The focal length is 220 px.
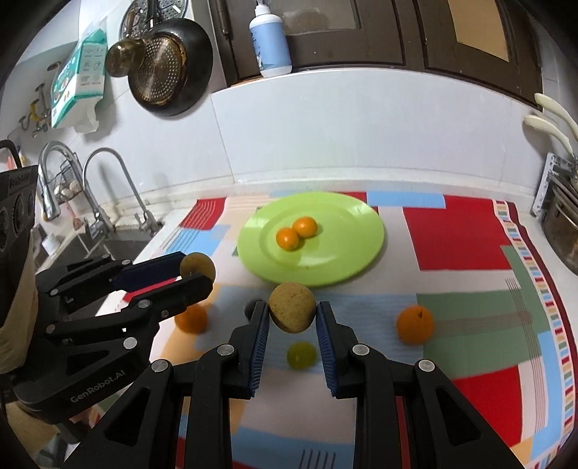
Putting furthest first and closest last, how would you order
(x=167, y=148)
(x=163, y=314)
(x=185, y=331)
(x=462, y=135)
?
(x=167, y=148) → (x=462, y=135) → (x=185, y=331) → (x=163, y=314)

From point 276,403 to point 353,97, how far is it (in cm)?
42.9

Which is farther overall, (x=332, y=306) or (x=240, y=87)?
(x=240, y=87)

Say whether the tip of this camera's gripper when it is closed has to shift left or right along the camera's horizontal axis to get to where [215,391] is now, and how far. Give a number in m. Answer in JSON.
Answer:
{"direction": "left", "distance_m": 0.025}

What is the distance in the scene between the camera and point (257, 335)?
8.9 centimetres

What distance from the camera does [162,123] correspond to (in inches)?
15.01

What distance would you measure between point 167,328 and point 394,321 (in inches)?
11.06

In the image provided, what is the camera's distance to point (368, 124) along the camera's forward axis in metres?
0.323

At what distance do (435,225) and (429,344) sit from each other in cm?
21.3

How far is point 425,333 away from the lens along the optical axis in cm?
17.2

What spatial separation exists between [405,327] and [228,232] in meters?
0.326

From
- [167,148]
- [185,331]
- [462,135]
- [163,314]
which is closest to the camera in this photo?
[163,314]

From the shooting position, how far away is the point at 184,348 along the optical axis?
8.87 inches

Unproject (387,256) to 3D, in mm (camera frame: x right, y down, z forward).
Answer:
(132, 12, 287)

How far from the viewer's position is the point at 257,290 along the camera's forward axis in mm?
280

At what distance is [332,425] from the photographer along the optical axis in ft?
0.481

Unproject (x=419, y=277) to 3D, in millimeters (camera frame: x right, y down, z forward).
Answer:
(163, 37, 250)

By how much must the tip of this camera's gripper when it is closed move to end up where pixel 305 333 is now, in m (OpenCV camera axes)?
(0.013, 0.055, 0.096)

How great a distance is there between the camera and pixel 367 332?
21.2 centimetres

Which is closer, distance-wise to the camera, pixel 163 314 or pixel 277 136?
pixel 163 314

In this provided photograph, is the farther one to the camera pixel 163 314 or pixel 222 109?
pixel 222 109

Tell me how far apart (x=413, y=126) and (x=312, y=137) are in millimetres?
185

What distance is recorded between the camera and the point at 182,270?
0.138 metres

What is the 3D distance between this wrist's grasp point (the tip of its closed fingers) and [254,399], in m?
0.124

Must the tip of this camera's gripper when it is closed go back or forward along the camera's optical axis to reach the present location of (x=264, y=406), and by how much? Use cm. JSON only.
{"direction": "forward", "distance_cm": 4.0}

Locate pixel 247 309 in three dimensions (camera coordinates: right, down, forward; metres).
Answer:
(-0.049, 0.068, 0.236)

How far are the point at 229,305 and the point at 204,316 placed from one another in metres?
0.040
